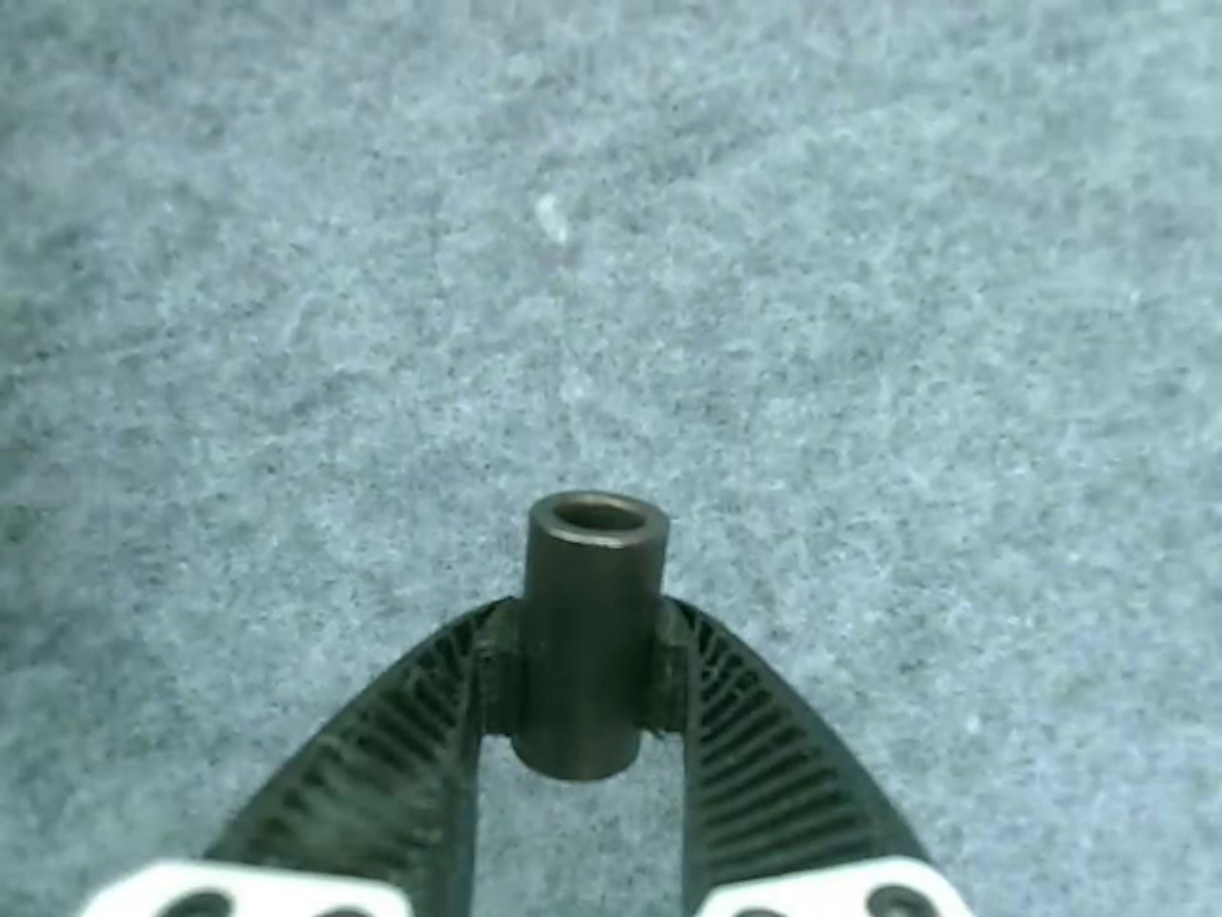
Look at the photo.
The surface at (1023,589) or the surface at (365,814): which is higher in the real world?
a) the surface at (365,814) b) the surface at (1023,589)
a)

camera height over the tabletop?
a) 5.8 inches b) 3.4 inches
a)

